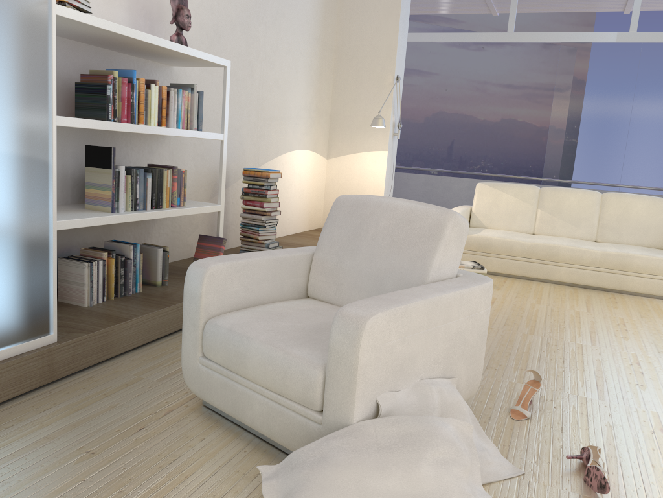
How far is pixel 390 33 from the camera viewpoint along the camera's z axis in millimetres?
6091

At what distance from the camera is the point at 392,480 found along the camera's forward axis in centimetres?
158

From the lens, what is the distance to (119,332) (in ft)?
8.86

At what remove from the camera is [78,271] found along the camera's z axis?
2.90m

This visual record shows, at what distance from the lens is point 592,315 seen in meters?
4.21

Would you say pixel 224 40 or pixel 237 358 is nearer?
pixel 237 358

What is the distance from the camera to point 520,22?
13.9 metres

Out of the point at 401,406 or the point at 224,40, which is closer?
the point at 401,406

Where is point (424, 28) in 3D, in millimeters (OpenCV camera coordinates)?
(2070, -4912, 12793)

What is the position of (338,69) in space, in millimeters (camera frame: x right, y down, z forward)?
(75, -1982, 6358)

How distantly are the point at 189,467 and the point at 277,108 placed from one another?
13.1ft

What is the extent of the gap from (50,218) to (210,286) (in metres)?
0.71

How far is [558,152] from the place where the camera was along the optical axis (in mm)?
8003

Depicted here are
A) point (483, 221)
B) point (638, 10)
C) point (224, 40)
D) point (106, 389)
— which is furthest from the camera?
point (638, 10)

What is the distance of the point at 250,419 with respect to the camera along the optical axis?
2043 millimetres

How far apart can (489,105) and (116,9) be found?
11601 mm

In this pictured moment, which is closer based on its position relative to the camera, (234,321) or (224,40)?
(234,321)

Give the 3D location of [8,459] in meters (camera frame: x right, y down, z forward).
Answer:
(-1.02, 0.66, 1.81)

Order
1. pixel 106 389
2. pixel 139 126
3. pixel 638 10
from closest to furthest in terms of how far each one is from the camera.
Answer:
pixel 106 389
pixel 139 126
pixel 638 10

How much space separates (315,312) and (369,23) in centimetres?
473

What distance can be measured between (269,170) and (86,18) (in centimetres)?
198

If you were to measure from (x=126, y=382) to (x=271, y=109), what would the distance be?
3326mm

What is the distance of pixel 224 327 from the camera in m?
2.12
